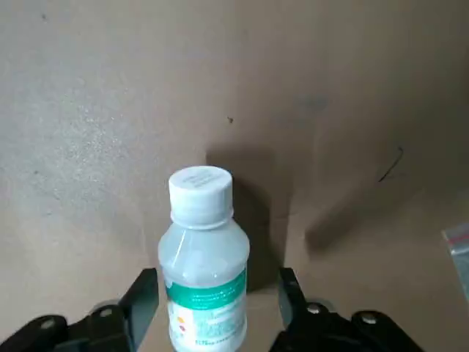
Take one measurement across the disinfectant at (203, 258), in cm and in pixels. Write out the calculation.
Actual span ≈ 4.3 cm
Endpoints: (158, 258), (248, 258)
Span in pixels = 248 − 158 = 90 px
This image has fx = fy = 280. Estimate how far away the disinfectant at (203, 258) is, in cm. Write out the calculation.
Distance = focal length × actual span / span in pixels = 280 × 4.3 / 90 = 13.4 cm
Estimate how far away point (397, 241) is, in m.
0.163
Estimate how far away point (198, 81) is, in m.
0.134
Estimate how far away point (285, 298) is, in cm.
12.3
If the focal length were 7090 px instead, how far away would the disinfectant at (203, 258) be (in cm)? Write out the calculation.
Distance = focal length × actual span / span in pixels = 7090 × 4.3 / 90 = 338.7 cm
